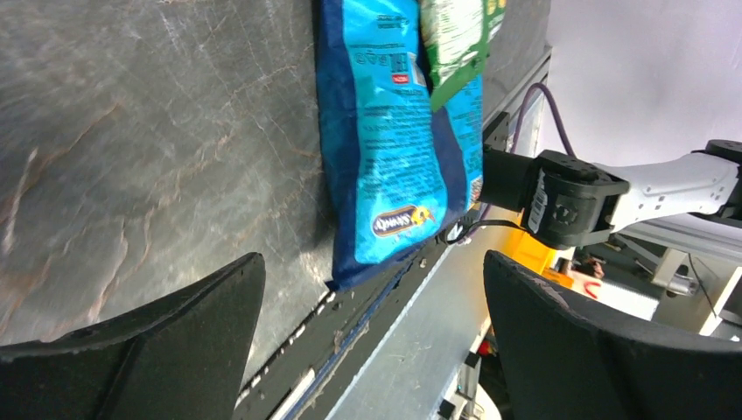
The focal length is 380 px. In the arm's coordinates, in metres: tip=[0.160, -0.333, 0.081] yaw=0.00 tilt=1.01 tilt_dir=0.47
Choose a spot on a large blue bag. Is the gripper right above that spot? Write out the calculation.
Large blue bag: pixel (400, 150)
Spot straight below the gripper: (245, 208)
Error right in the picture ≈ 0.073 m
Error up in the picture ≈ 0.017 m
Picture right, in the arm's axes = (cos(yaw), sin(yaw)) = (cos(0.00), sin(0.00)) = (1.000, 0.000)
Picture up, in the arm's axes = (-sin(yaw), cos(yaw)) = (0.000, 1.000)
Move = error right * picture right + error up * picture up = 0.073 * (1.000, 0.000) + 0.017 * (0.000, 1.000) = (0.073, 0.017) m
Goal = tip + move = (0.160, -0.333) + (0.073, 0.017) = (0.233, -0.316) m
Distance to move = sqrt(0.073^2 + 0.017^2) = 0.075 m
Lined up (within 0.02 m)? 0.075 >= 0.02, so no
